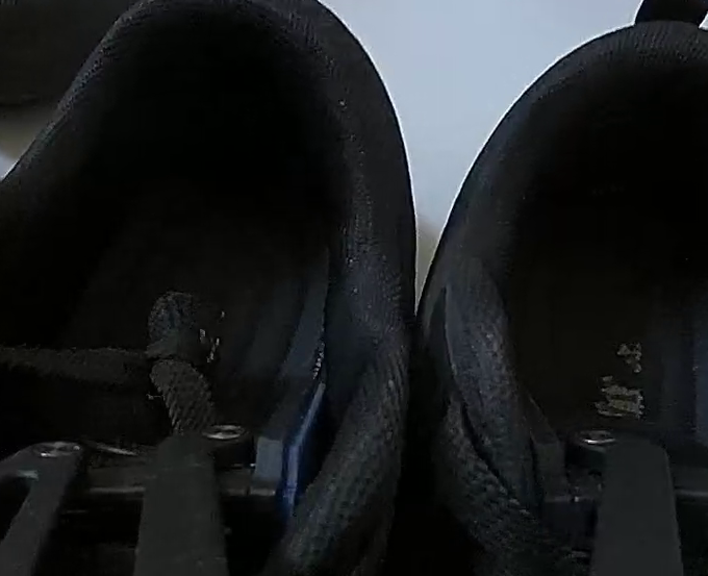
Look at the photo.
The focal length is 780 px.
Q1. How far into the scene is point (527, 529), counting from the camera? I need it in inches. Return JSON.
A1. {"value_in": 3.6}

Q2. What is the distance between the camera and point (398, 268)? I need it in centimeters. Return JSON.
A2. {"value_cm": 13.4}

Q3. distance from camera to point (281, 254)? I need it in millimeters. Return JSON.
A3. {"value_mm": 180}

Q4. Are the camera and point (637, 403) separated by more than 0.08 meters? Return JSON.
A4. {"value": true}

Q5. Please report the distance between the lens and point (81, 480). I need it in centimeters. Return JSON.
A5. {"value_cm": 8.5}

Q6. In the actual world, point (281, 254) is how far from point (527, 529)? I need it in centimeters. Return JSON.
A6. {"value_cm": 10.3}

